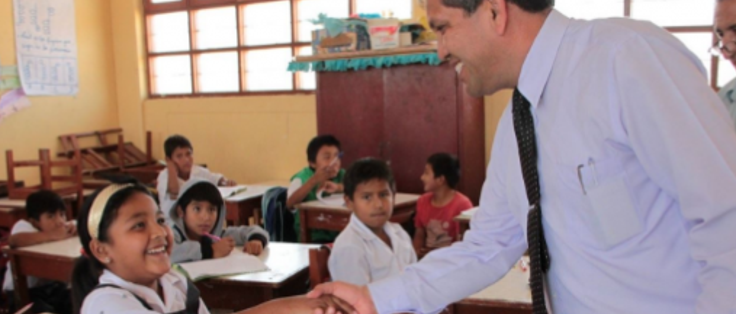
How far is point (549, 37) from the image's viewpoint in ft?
3.31

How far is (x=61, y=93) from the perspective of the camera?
6.73 meters

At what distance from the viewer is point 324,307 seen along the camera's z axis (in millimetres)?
1361

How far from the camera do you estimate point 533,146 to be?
1.01 metres

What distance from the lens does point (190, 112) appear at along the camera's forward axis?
6904 millimetres

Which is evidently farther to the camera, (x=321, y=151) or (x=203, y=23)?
(x=203, y=23)

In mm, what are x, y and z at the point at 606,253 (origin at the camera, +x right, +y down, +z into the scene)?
(358, 145, 942)

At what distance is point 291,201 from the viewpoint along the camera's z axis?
4112 millimetres

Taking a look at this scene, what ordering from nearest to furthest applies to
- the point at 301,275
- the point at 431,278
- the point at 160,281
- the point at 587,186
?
the point at 587,186 < the point at 431,278 < the point at 160,281 < the point at 301,275

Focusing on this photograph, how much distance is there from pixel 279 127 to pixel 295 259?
3639 millimetres

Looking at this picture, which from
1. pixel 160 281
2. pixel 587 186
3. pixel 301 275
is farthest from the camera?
pixel 301 275

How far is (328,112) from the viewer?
16.7ft

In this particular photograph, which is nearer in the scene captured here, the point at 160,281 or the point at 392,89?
the point at 160,281

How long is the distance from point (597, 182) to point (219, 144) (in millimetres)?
6195

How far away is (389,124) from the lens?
4799 millimetres

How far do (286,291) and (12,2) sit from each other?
16.9 ft

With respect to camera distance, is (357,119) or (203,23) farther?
(203,23)

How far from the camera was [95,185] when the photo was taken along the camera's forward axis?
601cm

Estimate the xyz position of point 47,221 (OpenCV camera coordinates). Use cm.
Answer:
(-176, 36, 356)

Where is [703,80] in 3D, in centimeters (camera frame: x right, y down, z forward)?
(46, -10, 85)

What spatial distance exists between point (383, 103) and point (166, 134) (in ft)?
10.9

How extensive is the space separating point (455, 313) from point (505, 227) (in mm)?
886

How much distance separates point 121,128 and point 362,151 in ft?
12.1
